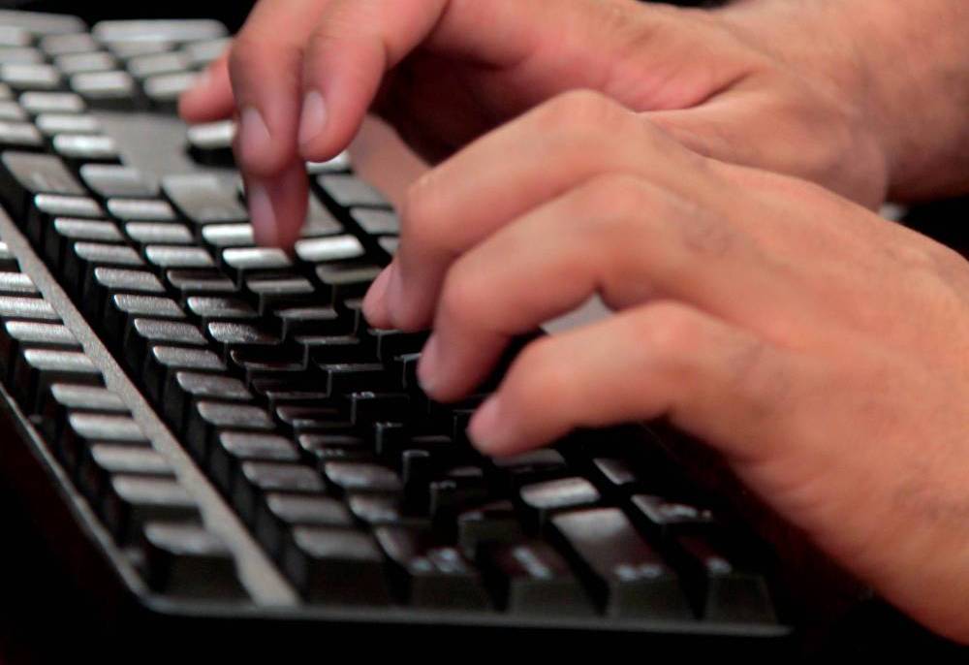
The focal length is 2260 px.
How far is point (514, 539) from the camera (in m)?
0.43
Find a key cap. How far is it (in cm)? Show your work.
Position in the image: (620, 565)
Edge pixels: (563, 513), (681, 618)
Size in pixels = √((681 − 563)² + (618 − 513)²) = 158 px
Actual size ≈ 3.0 cm
Distance = focal length × actual size / size in pixels = 2260 × 3.0 / 158 = 42.9 cm
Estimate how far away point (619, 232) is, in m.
0.45
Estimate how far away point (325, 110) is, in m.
0.54
